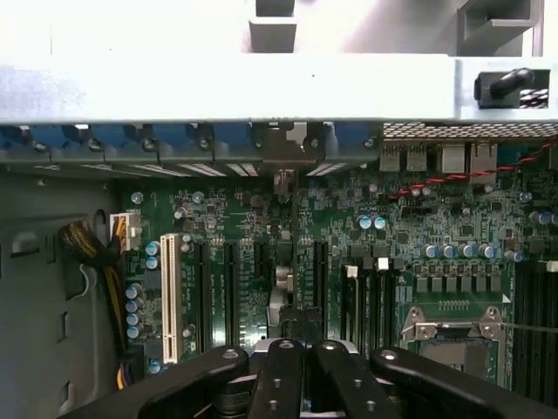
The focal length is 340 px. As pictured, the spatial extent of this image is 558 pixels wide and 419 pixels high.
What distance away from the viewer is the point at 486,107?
8.8cm

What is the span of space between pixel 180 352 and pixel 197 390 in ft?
0.52

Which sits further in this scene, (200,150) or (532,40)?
(532,40)

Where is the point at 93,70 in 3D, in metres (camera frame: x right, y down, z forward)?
(-0.045, -0.035, 0.083)

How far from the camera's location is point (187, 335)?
0.757 ft

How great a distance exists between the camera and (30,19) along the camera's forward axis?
23.9 centimetres

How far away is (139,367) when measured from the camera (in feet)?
0.76

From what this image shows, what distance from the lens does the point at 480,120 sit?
8.9 centimetres

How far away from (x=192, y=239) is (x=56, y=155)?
11.6cm

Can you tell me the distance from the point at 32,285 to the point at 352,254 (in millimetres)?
182

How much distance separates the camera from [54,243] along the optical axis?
0.17 m

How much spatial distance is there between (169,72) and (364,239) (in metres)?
0.18

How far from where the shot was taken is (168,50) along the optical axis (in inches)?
9.60

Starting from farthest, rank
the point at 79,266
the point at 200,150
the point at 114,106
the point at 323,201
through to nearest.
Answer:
the point at 323,201 → the point at 79,266 → the point at 200,150 → the point at 114,106

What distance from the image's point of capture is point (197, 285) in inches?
9.25

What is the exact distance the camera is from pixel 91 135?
4.88 inches

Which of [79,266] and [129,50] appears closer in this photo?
[79,266]

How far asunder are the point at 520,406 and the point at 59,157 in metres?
0.16

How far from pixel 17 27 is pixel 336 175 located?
0.811ft

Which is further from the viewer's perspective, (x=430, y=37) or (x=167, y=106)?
(x=430, y=37)

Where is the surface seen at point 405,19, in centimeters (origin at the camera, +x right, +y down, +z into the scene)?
(9.3, -14.1, 24.6)

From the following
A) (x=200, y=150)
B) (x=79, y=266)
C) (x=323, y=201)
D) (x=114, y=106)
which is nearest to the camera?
(x=114, y=106)

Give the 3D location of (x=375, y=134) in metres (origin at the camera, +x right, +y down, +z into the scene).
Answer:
(0.036, -0.029, 0.126)
